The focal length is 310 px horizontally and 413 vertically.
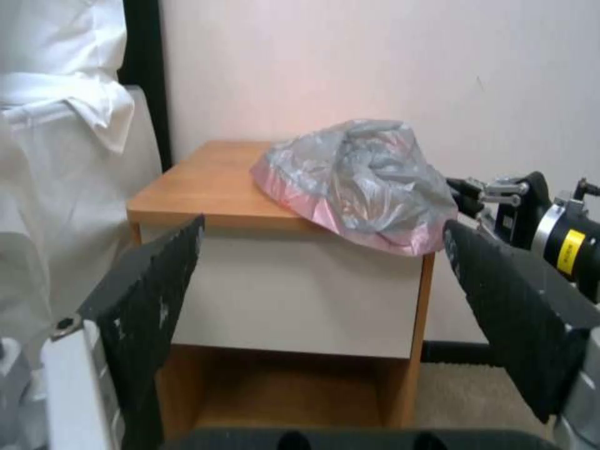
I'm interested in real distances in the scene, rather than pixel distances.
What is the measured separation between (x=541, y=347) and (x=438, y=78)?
629 millimetres

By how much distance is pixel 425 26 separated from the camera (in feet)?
1.923

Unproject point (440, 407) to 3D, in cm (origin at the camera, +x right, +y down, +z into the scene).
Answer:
(32.8, 32.0, 69.3)

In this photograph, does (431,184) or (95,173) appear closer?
(431,184)

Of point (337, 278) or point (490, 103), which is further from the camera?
point (490, 103)

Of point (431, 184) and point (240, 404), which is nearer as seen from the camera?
point (431, 184)

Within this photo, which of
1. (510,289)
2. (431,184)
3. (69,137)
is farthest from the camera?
(69,137)

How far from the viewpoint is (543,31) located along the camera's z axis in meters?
0.569

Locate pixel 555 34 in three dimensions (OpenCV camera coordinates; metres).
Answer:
(0.490, -0.269, 0.568)

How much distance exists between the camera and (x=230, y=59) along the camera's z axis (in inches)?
24.99

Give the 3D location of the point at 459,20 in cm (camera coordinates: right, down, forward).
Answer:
(31.0, -29.3, 57.8)

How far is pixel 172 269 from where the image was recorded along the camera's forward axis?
97 millimetres

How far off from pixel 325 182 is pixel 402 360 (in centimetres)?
25.6

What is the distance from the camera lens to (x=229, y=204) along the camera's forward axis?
38.3 cm

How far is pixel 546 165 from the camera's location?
2.093 feet

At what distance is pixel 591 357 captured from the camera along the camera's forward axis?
6.6 centimetres

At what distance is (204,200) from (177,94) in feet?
1.174

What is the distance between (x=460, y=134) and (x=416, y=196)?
38.1 centimetres

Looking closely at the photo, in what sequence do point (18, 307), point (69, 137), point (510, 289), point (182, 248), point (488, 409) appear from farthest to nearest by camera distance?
point (488, 409), point (69, 137), point (18, 307), point (182, 248), point (510, 289)

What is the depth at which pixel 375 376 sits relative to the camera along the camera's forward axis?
2.090ft

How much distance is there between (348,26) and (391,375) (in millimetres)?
499

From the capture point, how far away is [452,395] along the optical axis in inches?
28.30

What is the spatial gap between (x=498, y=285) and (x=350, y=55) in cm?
59.3
